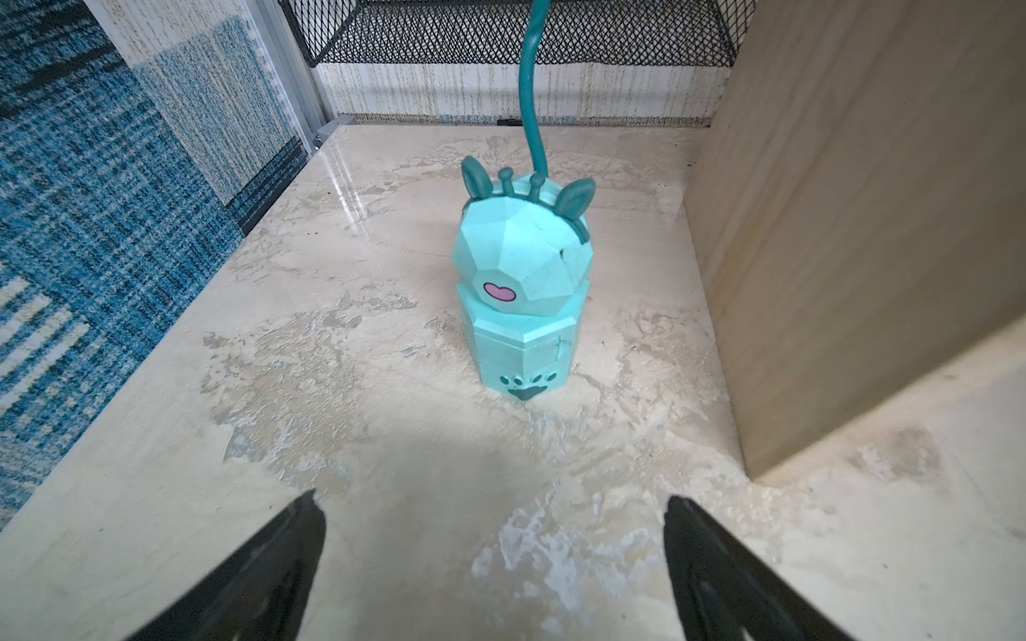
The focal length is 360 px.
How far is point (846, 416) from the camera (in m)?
0.108
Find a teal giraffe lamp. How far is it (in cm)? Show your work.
Position in the image: (521, 278)
Endpoints: (469, 194), (589, 204)
Span in pixels = sqrt((589 - 469)^2 + (204 - 194)^2) = 120 px
True span: about 4.8 cm
Distance from the camera = focal length * true span / span in pixels = 360 * 4.8 / 120 = 14.4 cm
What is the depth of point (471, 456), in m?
0.170
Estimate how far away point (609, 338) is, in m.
0.206
